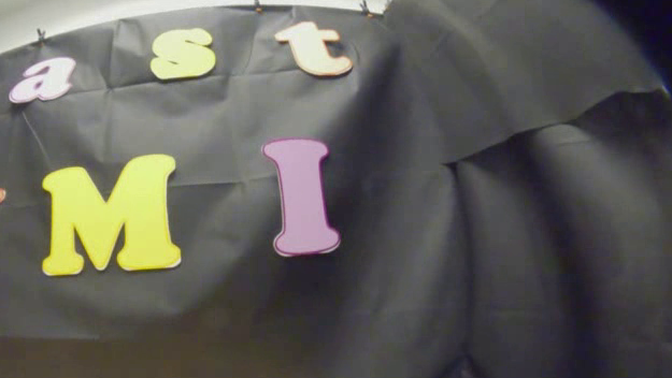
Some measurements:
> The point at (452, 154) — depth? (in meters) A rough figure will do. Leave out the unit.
0.93
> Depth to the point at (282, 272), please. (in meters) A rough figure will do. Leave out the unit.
0.72
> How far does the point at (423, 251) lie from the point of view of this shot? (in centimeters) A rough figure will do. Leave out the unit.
83
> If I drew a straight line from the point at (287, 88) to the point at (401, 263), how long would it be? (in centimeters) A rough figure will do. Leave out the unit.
60
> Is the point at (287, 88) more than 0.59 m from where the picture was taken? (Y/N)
Y
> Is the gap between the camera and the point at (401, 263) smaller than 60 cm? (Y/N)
N
